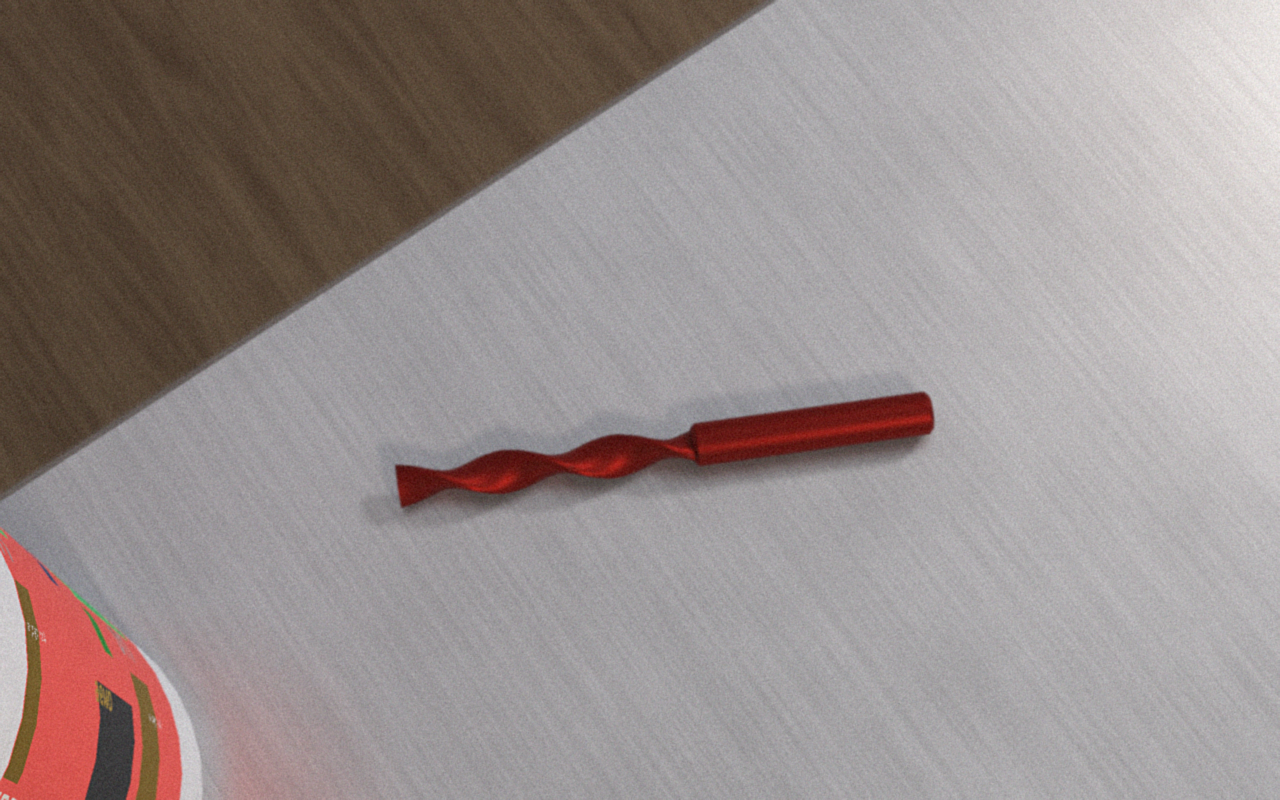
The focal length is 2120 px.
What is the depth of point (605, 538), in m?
0.341
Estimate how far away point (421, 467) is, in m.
0.338
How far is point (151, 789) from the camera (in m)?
0.297
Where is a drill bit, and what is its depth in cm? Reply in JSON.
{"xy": [687, 446], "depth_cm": 34.0}
